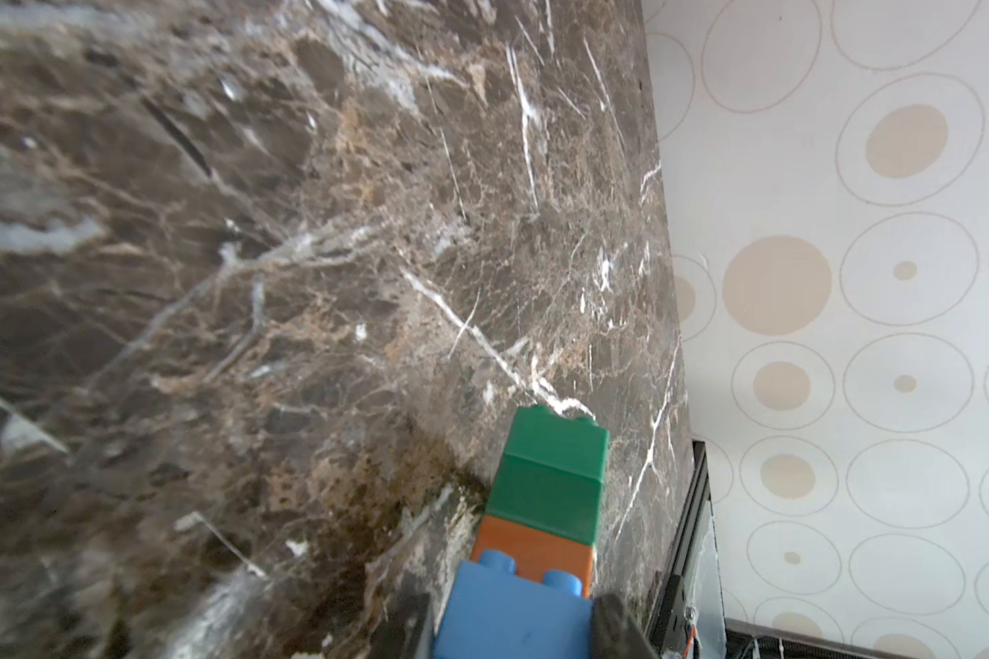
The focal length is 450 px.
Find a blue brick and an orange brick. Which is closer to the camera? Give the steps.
Blue brick: at (515, 625), depth ~ 9.3 cm
Orange brick: at (542, 552), depth ~ 11.9 cm
Compare the depths: 9.3 < 11.9
Answer: blue brick
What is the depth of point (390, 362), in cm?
14.5
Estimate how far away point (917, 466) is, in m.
0.50
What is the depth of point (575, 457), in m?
0.14
